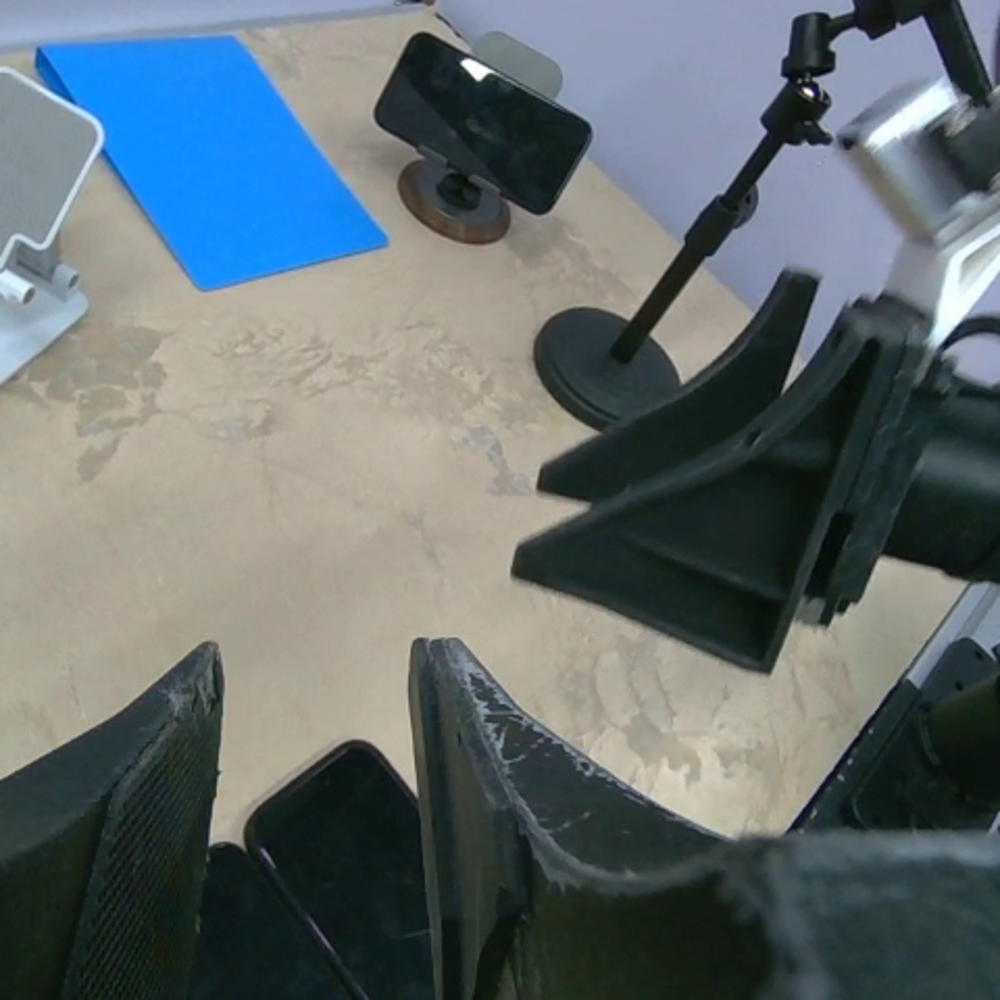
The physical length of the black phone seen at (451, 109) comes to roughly 14.3 centimeters.
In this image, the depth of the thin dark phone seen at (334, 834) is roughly 39.0 centimeters.
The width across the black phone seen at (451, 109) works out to 6.7 centimeters.
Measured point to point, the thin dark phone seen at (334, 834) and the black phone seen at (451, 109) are 48.3 centimeters apart.
